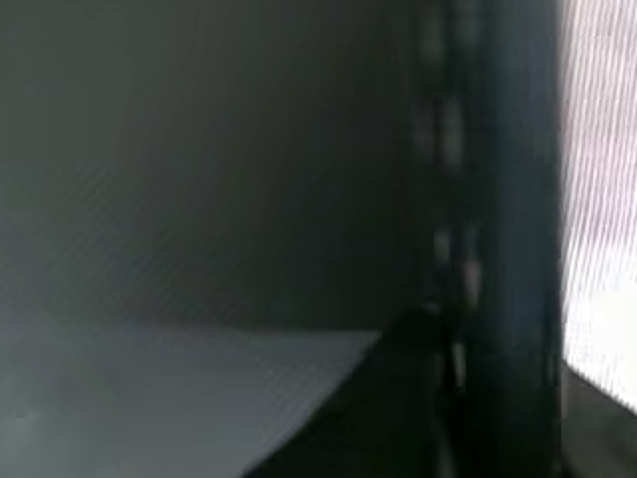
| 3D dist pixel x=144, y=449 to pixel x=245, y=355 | 2.5 centimeters |
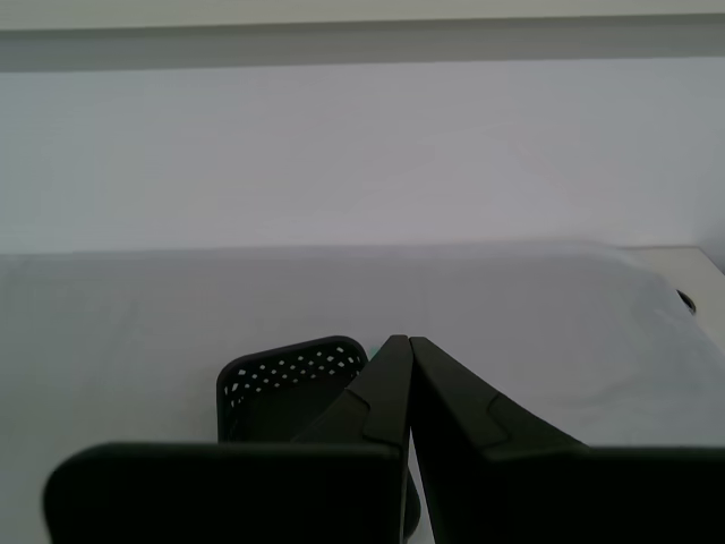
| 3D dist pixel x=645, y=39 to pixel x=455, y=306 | 33.8 centimeters |
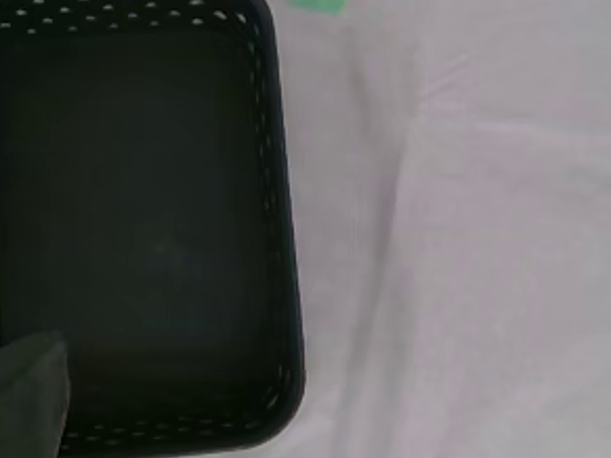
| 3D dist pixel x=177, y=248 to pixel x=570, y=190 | 18.9 centimeters |
